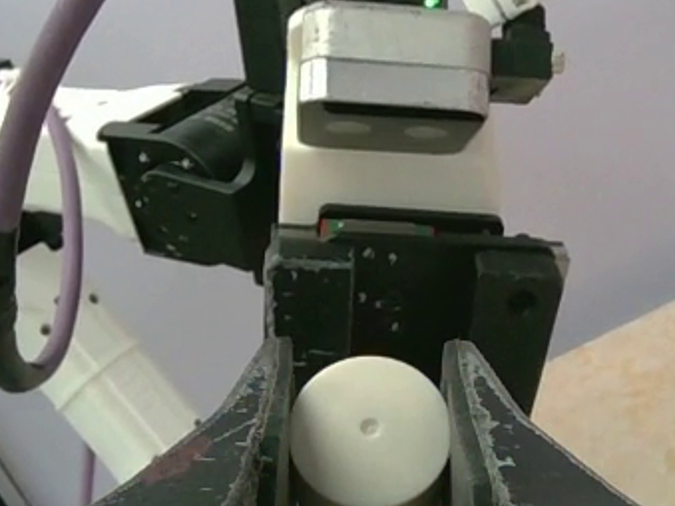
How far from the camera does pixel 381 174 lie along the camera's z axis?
0.222m

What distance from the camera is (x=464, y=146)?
0.212 meters

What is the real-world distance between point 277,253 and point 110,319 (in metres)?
0.347

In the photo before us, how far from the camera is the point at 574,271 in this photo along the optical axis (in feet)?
2.836

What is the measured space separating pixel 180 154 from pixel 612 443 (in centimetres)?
46.8

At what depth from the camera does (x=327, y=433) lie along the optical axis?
0.392 ft

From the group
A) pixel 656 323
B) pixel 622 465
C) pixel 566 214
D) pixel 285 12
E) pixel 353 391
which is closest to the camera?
pixel 353 391

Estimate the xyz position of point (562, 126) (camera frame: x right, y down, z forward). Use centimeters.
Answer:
(22.0, -12.3, 82.3)

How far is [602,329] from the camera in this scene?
0.883 meters

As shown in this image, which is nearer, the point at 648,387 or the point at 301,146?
the point at 301,146

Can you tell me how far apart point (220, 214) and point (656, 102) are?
2.062 feet

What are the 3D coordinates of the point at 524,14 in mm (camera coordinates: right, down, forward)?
(44, -56, 200)

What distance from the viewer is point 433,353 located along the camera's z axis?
9.12 inches

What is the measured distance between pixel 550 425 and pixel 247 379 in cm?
64.3

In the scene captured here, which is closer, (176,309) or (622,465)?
(622,465)

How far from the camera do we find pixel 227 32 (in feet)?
2.516

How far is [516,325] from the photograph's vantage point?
0.213 m

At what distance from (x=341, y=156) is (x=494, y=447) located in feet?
0.437

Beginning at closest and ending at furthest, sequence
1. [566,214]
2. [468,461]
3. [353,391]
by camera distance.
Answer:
[468,461] < [353,391] < [566,214]

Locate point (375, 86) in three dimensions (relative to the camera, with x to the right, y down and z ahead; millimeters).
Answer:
(8, -35, 182)

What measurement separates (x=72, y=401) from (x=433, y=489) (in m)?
0.435

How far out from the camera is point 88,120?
38.7 cm

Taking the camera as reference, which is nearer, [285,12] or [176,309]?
[285,12]
